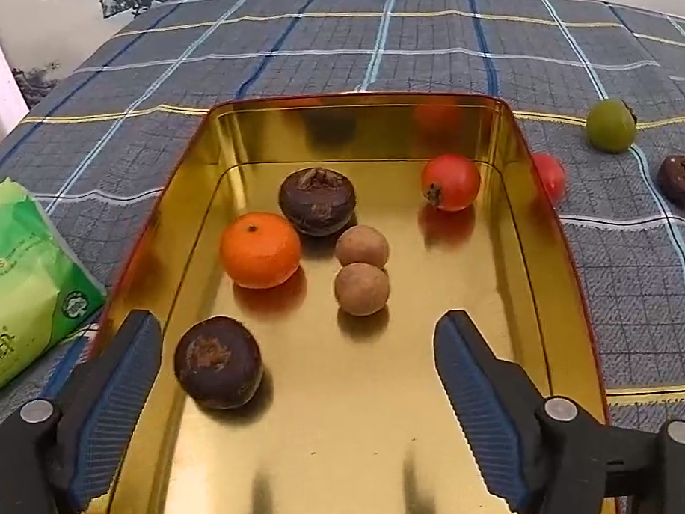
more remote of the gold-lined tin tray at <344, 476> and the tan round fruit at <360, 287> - the tan round fruit
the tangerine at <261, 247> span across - 39 mm
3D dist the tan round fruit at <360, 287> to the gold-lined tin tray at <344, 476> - 81 mm
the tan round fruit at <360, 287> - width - 25 mm
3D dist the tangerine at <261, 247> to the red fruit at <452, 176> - 105 mm
